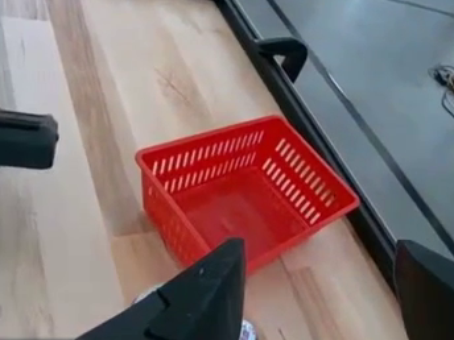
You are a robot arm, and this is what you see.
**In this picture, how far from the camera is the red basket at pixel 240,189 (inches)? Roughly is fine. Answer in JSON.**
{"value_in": 15}

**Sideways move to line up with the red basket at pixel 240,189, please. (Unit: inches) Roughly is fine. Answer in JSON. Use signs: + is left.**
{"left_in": 2}

